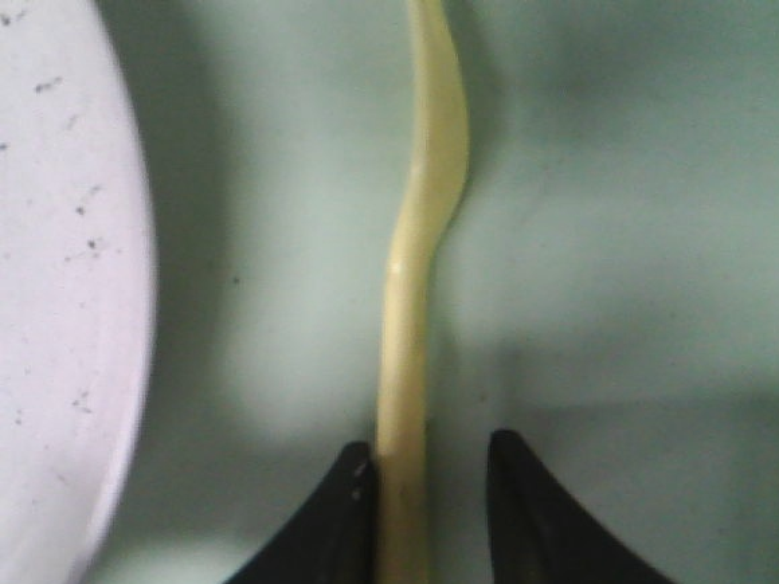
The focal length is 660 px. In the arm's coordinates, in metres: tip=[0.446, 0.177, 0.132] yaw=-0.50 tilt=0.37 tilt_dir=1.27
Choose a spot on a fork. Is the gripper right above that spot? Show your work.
Fork: at (407, 336)
Spot straight below the gripper: (443, 484)
Gap right in the image ≈ -0.005 m
Gap up in the image ≈ 0.027 m
Image right, in the arm's axes = (cos(yaw), sin(yaw)) = (cos(-0.50), sin(-0.50)) = (0.878, -0.479)
Image up, in the arm's axes = (-sin(yaw), cos(yaw)) = (0.479, 0.878)
Move = gap right × image right + gap up × image up = -0.005 × (0.878, -0.479) + 0.027 × (0.479, 0.878) = (0.009, 0.026) m
New position = tip + move = (0.446, 0.177) + (0.009, 0.026) = (0.455, 0.203) m
Distance to move = √(0.009² + 0.026²) = 0.028 m
Lined up (within 0.02 m)? 0.028 ≥ 0.02, so no
